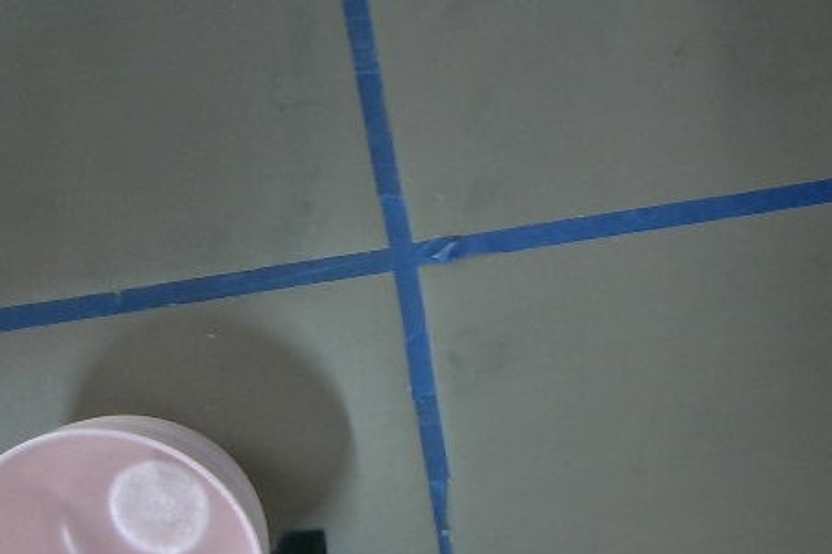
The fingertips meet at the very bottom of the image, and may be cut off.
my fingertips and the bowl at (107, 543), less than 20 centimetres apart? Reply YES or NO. NO
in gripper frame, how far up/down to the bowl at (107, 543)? 10.0 centimetres down
